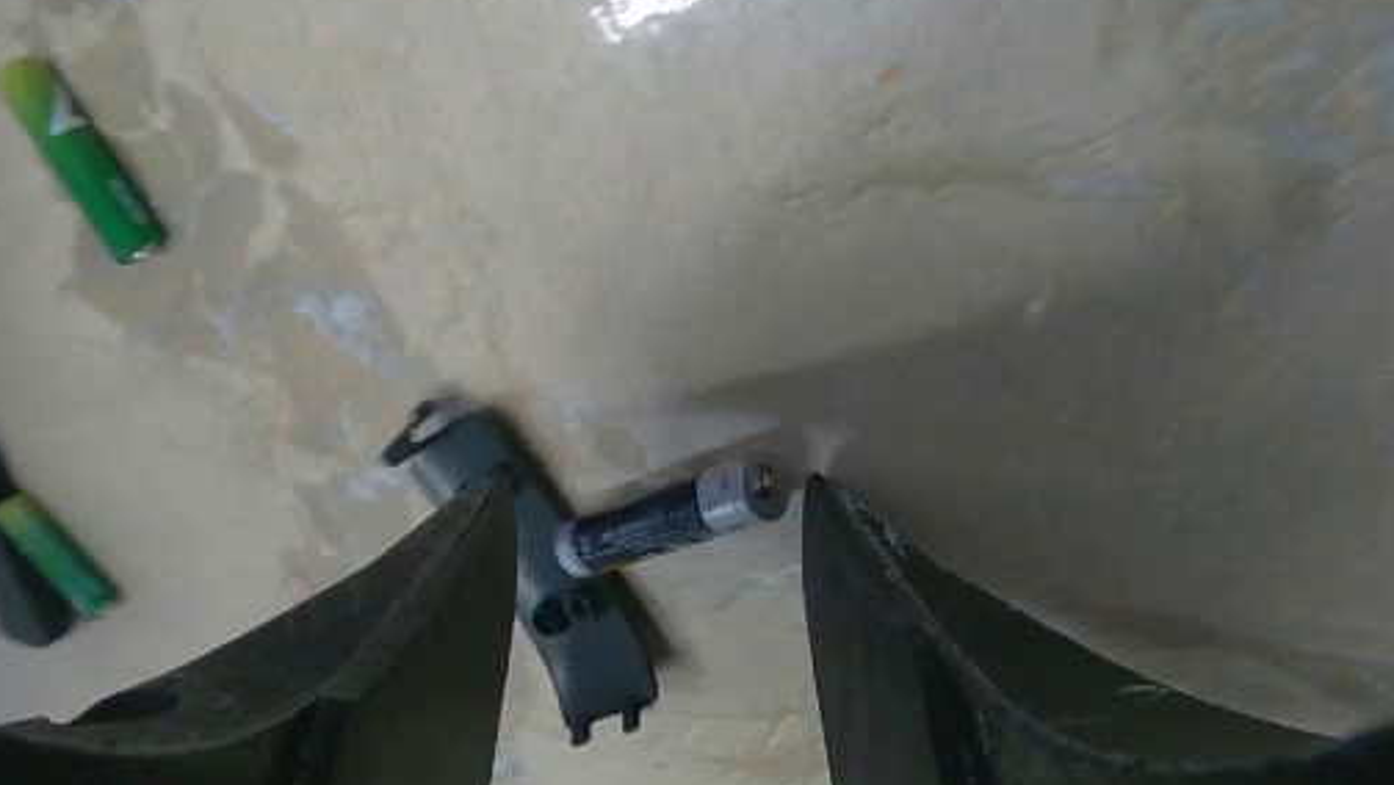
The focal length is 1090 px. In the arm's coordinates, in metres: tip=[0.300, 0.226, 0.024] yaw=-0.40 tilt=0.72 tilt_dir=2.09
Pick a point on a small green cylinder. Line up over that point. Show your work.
Small green cylinder: at (109, 197)
Where the gripper would land: (691, 478)
Error right in the picture ≈ -0.131 m
Error up in the picture ≈ 0.020 m
Picture right, in the arm's axes = (cos(yaw), sin(yaw)) = (cos(-0.40), sin(-0.40)) = (0.921, -0.389)
Picture up, in the arm's axes = (-sin(yaw), cos(yaw)) = (0.389, 0.921)
Move = error right × picture right + error up × picture up = -0.131 × (0.921, -0.389) + 0.020 × (0.389, 0.921) = (-0.113, 0.069) m
New position = tip + move = (0.300, 0.226) + (-0.113, 0.069) = (0.187, 0.295) m
Distance to move = √((-0.113)² + 0.069²) = 0.132 m
Lined up before moving (within 0.02 m)? 0.132 ≥ 0.02, so no
